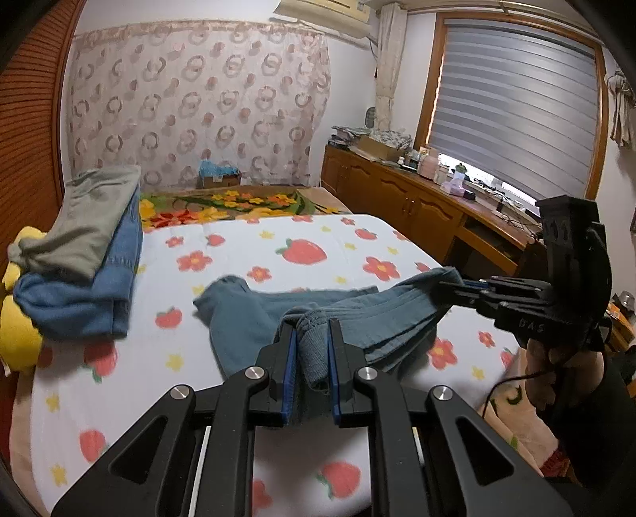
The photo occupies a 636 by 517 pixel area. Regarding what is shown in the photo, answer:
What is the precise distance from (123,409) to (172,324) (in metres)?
0.109

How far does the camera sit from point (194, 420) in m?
0.061

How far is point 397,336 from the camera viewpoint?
0.151 meters

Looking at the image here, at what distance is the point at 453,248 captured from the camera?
1.190m

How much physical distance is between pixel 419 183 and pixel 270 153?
3.836ft

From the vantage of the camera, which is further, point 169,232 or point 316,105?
point 316,105

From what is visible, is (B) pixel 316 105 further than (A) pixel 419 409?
Yes

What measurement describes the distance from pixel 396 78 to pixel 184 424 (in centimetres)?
236.3

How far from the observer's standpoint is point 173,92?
1.178 metres

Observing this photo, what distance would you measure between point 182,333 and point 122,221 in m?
0.154

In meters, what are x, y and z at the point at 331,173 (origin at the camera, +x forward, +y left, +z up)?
(2.002, -0.169, 0.813)

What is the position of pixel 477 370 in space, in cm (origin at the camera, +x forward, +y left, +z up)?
(23.3, -20.5, -12.6)

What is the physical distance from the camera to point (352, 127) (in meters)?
1.966

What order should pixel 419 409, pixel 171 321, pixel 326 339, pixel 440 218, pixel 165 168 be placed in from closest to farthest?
pixel 419 409 → pixel 326 339 → pixel 171 321 → pixel 440 218 → pixel 165 168

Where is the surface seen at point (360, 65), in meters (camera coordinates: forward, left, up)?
(1.601, -0.437, 1.804)

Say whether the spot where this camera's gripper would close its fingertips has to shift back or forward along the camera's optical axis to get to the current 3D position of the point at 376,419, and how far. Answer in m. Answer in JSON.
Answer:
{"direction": "back", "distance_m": 0.072}

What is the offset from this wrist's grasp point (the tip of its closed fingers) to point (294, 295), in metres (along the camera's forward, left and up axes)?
(0.161, 0.020, 0.002)

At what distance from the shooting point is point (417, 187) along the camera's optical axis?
129.8cm

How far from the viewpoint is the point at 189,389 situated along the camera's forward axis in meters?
0.066

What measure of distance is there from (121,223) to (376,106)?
7.083 feet

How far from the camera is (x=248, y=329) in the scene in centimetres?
21.9

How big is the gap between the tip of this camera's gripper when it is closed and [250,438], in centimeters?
7.8

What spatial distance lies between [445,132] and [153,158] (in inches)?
84.23

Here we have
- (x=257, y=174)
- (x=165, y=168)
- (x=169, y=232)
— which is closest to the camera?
(x=169, y=232)

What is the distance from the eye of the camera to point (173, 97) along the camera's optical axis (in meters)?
1.200

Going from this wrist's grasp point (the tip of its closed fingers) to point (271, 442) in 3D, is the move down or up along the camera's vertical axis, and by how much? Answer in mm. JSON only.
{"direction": "down", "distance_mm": 99}

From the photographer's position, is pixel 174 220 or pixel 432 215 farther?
pixel 432 215
